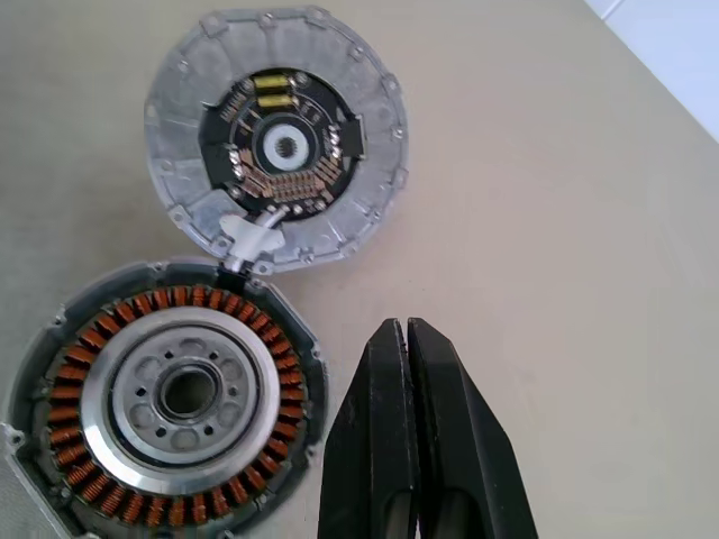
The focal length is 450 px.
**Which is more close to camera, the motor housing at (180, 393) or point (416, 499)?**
point (416, 499)

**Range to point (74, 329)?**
roughly 13.2 cm

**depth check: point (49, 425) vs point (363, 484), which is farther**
point (49, 425)

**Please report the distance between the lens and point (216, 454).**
roughly 12.8 cm

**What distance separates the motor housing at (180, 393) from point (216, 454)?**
roughly 2.2 cm

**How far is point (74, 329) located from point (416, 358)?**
roughly 10.7 cm

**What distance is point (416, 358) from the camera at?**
roughly 8.3 cm

